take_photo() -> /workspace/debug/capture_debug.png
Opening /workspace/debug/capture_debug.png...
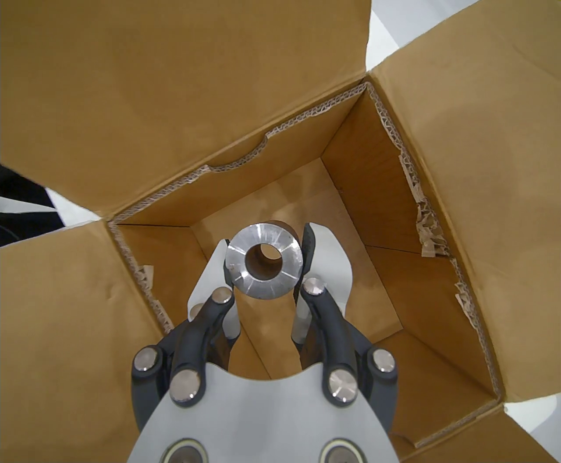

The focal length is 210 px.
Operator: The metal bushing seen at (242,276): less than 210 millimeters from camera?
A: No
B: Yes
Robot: B
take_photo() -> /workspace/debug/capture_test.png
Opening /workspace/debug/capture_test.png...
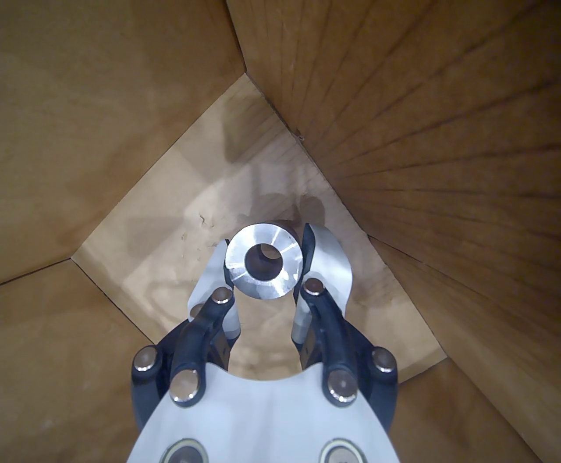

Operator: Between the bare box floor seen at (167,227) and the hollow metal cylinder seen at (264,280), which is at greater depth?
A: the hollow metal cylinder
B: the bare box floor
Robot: B
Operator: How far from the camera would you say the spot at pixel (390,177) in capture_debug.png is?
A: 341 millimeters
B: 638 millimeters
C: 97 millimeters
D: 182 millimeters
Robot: D
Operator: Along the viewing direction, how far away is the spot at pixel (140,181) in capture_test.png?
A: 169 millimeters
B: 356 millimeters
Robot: A
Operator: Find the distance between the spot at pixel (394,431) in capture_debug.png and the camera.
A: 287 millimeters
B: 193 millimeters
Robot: B
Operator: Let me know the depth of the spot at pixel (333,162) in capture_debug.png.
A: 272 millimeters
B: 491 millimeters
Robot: A
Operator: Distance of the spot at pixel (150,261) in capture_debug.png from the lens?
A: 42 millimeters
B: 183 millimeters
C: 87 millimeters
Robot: B
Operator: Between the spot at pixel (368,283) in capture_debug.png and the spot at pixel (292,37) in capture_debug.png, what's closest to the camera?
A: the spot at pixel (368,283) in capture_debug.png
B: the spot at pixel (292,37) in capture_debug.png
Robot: B
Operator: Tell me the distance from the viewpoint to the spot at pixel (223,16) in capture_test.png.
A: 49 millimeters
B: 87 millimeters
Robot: B
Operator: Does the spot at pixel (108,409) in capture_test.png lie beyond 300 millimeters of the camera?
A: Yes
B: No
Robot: B
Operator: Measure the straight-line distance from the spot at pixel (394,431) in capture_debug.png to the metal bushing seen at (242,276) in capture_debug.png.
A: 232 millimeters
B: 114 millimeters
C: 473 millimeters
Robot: A
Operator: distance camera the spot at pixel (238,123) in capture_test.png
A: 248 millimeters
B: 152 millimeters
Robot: B
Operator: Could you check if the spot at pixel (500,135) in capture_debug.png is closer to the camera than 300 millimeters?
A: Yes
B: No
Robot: A
